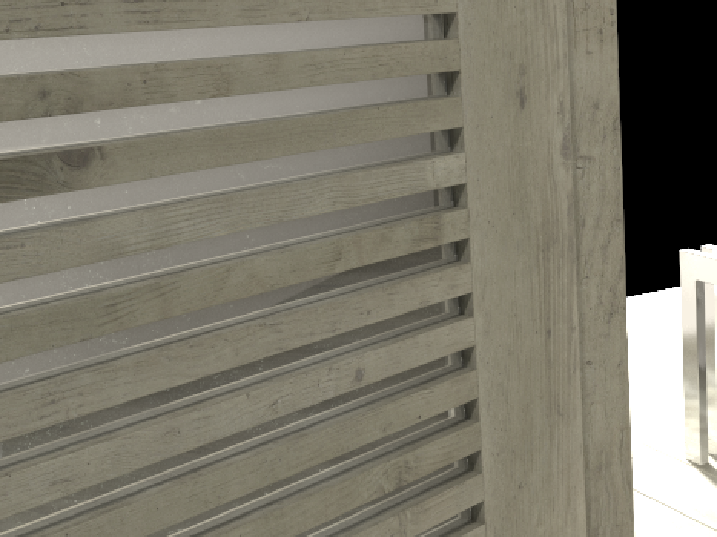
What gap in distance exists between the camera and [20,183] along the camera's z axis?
3.92 feet

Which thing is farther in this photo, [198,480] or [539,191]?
[539,191]

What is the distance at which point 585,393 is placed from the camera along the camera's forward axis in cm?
181

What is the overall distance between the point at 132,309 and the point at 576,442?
723 millimetres

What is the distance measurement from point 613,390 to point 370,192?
54 centimetres

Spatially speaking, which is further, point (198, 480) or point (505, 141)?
point (505, 141)

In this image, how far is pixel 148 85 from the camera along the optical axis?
49.9 inches

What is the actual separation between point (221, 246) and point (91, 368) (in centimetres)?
18

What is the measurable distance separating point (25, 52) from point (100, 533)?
427 millimetres

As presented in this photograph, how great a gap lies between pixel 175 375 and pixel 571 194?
622mm

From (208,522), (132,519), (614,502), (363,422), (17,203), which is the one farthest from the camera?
(614,502)

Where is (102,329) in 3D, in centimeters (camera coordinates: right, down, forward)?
(-22, 5, 126)

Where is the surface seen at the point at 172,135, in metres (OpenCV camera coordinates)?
(-0.16, -0.12, 1.29)

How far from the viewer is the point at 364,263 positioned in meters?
1.48

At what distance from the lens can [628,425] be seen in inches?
72.3

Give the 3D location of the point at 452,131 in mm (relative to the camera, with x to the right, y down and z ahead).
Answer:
(109, -160, 1578)

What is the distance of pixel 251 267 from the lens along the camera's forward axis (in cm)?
137

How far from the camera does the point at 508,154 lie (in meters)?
1.63

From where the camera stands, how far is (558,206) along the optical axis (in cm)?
170

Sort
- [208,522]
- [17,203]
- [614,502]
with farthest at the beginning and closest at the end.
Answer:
[614,502]
[208,522]
[17,203]

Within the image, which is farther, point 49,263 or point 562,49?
point 562,49

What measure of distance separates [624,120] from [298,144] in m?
3.81

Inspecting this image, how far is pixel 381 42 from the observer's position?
58.6 inches
